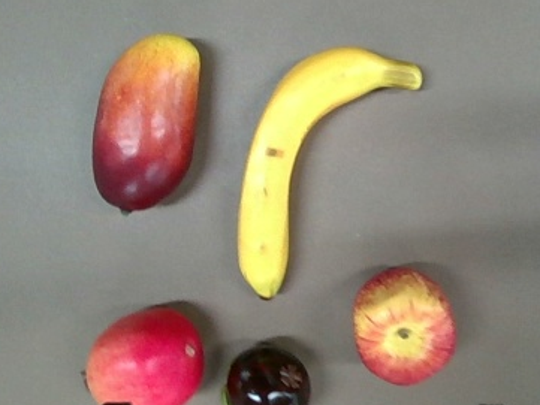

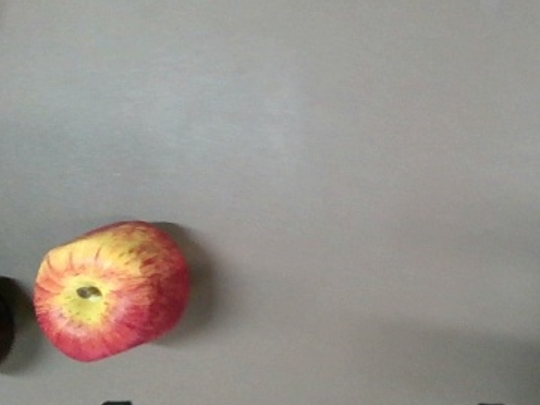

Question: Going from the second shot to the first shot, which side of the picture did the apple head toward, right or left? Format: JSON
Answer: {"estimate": "right"}

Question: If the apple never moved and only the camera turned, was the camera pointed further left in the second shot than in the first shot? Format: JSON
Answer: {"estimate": "no"}

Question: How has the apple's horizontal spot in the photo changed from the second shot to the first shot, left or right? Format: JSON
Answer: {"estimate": "right"}

